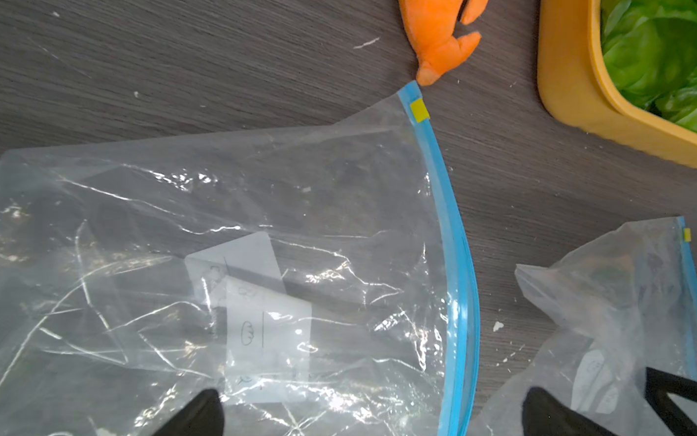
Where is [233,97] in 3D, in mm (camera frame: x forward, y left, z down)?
(224, 75, -75)

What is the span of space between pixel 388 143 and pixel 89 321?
0.22 metres

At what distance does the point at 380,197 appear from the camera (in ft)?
0.82

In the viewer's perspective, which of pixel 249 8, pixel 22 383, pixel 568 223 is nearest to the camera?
pixel 22 383

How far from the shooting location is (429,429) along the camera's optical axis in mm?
252

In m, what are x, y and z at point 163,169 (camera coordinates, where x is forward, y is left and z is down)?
(0.210, 0.113, -0.028)

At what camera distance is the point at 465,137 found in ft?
0.90

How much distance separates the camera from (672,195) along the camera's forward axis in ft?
1.14

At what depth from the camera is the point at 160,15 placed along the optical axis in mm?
215

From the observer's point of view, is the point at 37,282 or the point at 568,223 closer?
the point at 37,282

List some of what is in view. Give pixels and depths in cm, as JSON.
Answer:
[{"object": "table", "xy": [90, 40], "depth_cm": 20.4}]

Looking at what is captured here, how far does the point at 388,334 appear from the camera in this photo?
9.71 inches

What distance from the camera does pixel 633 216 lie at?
32.8 centimetres

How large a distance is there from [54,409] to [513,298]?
32.0 cm

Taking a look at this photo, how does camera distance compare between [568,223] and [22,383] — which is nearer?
[22,383]

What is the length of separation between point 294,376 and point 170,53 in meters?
0.21

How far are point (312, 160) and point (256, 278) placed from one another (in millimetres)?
85

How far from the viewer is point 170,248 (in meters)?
0.21
